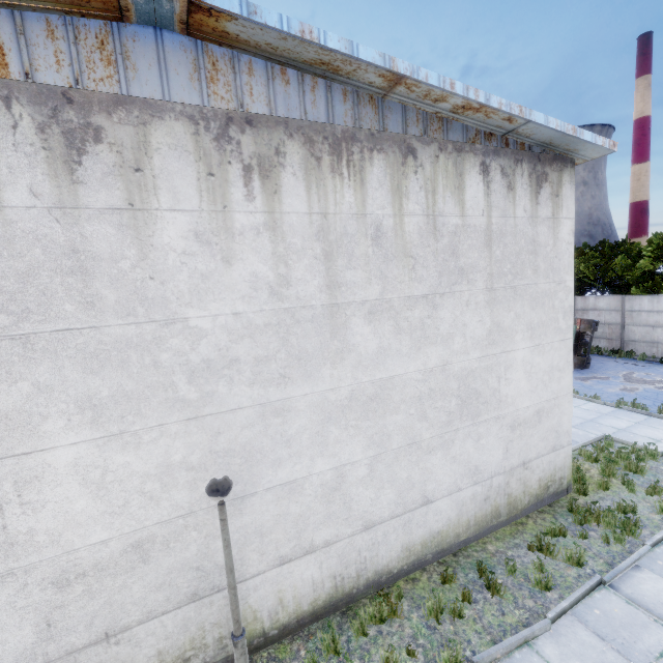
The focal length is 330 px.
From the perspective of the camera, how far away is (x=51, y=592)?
4.03 m

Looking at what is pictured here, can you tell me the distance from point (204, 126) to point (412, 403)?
17.6 ft

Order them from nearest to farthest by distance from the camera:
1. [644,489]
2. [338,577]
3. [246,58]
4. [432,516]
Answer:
[246,58] < [338,577] < [432,516] < [644,489]

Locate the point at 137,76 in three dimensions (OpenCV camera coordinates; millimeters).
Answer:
(-2321, -3051, 3961)

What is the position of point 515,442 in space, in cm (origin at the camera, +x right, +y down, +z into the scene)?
(406, 246, 732)

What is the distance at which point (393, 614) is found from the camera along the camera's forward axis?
5.55 m

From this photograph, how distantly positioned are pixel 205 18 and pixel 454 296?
5394 mm

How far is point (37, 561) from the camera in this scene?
3.95 meters

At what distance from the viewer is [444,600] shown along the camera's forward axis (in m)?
5.81

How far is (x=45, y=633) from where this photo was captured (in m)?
4.04

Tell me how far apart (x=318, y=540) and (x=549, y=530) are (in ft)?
16.8

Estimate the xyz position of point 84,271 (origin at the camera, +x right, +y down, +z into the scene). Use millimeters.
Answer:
(-2911, -702, 3906)

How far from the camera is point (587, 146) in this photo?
6.81 metres

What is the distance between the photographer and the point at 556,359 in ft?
25.2

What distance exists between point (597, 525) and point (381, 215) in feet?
26.5

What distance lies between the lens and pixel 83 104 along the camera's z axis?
3.78m

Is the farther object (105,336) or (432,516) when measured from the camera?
(432,516)

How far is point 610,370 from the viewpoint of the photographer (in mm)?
18031

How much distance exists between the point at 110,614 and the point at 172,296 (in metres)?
4.22

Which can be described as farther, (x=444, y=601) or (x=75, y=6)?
(x=444, y=601)

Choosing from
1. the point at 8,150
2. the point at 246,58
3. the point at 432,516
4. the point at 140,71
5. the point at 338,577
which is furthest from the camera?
the point at 432,516

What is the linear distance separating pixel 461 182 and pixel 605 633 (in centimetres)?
765
